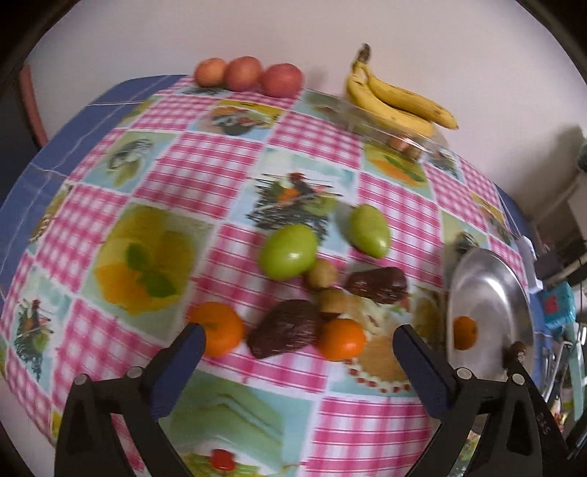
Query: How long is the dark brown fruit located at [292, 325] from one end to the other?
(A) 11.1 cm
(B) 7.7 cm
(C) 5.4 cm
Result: (C) 5.4 cm
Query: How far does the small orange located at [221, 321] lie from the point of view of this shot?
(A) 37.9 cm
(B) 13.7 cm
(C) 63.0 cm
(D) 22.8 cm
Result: (B) 13.7 cm
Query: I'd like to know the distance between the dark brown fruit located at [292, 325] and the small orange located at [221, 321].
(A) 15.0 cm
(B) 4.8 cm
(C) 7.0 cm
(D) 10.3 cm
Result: (B) 4.8 cm
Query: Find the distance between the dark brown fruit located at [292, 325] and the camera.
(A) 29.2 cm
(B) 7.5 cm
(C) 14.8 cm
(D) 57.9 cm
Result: (C) 14.8 cm
